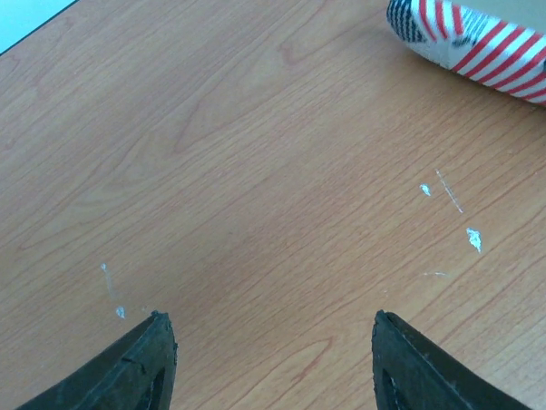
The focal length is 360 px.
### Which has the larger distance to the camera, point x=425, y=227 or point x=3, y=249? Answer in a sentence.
Comparing point x=425, y=227 with point x=3, y=249, the object at greater depth is point x=3, y=249.

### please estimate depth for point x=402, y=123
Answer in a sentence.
The z-distance from the camera to point x=402, y=123 is 231 mm.

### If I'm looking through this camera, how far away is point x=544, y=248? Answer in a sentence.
The depth at point x=544, y=248 is 192 mm.

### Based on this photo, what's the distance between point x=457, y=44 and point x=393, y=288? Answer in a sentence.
The direct distance between point x=457, y=44 and point x=393, y=288 works out to 135 mm.

